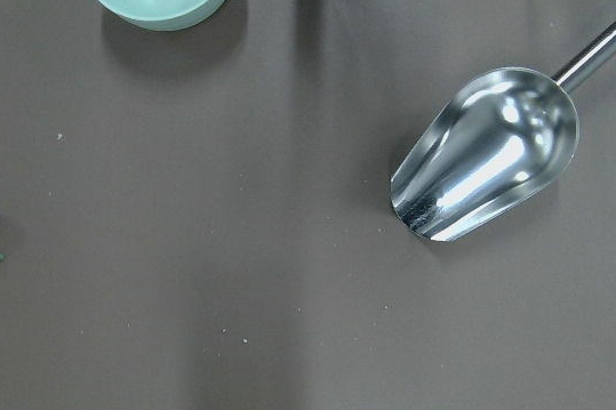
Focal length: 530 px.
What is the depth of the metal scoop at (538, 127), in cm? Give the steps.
Real size ≈ 9.1 cm
Opposite edges: (502, 68), (564, 170)
Size in the image = √((564 - 502)² + (170 - 68)²) = 119 px
Depth = focal length · real size / size in the image = 530 · 9.1 / 119 = 40.5 cm
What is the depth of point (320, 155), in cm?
45.2
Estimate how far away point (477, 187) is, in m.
0.41
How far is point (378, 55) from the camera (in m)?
0.46
